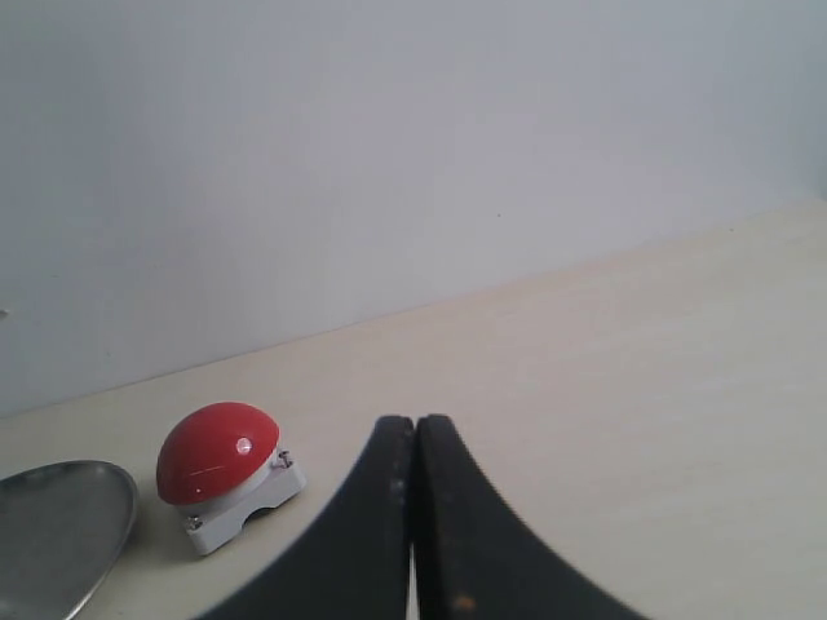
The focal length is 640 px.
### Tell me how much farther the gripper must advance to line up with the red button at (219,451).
27.4 cm

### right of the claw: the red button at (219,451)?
no

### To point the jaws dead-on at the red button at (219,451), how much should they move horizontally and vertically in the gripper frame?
left: 13.1 cm, down: 18.8 cm

